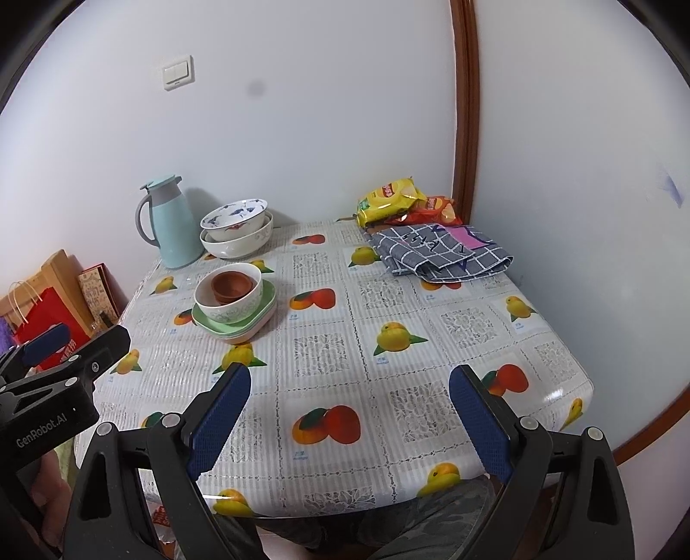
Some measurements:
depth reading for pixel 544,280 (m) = 0.514
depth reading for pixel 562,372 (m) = 0.307
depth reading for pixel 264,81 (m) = 0.493
